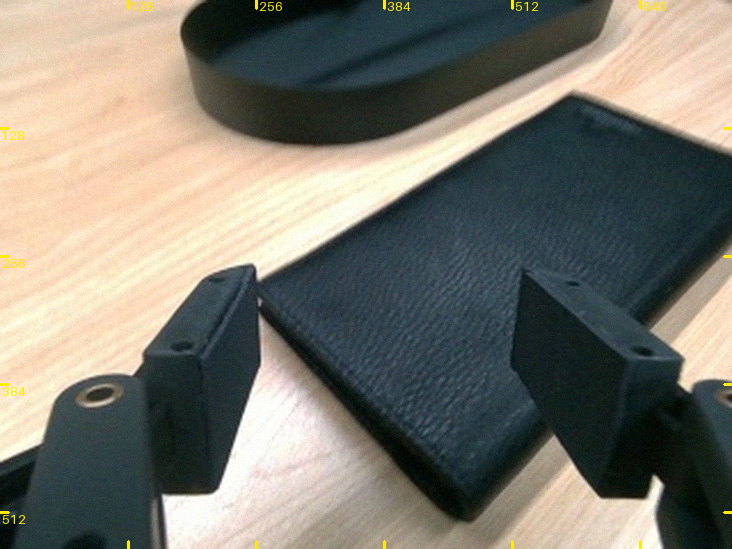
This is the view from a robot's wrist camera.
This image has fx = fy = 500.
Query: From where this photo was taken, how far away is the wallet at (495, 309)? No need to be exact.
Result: ~16 cm
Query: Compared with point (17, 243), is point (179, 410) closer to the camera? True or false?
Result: true
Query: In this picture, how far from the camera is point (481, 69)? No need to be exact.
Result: ~26 cm
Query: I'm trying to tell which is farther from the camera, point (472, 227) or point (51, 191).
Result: point (51, 191)
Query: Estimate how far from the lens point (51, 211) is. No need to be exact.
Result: ~20 cm
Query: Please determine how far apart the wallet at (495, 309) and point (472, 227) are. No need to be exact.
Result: ~4 cm
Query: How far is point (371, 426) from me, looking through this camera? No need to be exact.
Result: ~14 cm
